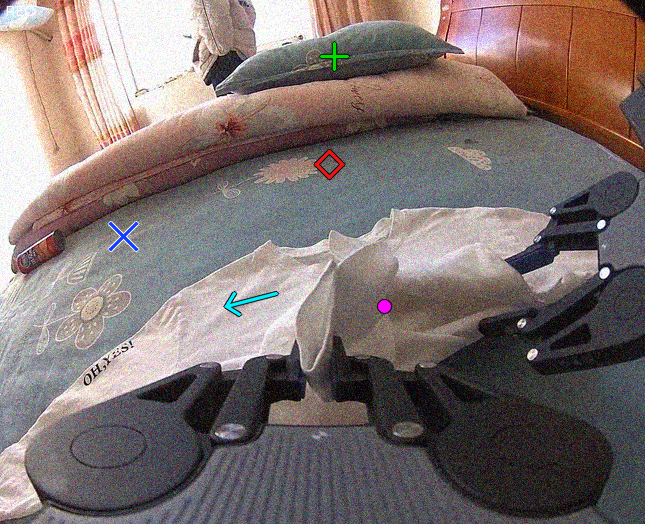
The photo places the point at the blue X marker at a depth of 561 mm.
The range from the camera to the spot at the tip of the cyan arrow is 327 mm.
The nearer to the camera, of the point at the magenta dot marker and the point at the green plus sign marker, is the point at the magenta dot marker.
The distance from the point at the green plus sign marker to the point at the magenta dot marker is 810 mm.
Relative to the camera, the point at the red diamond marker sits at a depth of 610 mm.
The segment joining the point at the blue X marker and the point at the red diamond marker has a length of 482 mm.
